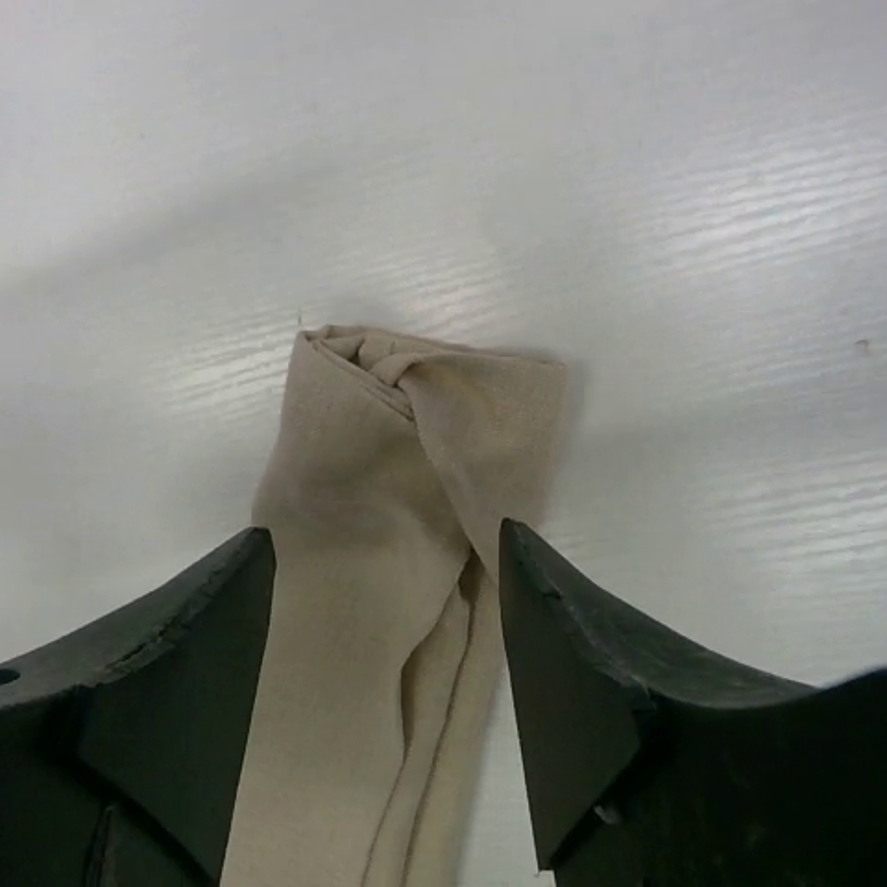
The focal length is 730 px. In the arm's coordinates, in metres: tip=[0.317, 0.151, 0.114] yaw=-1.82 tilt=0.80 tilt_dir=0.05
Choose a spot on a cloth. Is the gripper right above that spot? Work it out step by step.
Cloth: at (416, 442)
Spot straight below the gripper: (458, 489)
Gap right in the picture ~ -0.013 m
Gap up in the picture ~ 0.013 m
Picture right, in the arm's axes = (cos(yaw), sin(yaw)) = (cos(-1.82), sin(-1.82)) = (-0.247, -0.969)
Picture up, in the arm's axes = (-sin(yaw), cos(yaw)) = (0.969, -0.247)
Move = gap right * picture right + gap up * picture up = -0.013 * (-0.247, -0.969) + 0.013 * (0.969, -0.247) = (0.016, 0.009) m
Goal = tip + move = (0.317, 0.151) + (0.016, 0.009) = (0.333, 0.160) m
Distance to move = sqrt(0.016**2 + 0.009**2) = 0.018 m
Lined up (within 0.02 m)? 0.018 < 0.02, so yes
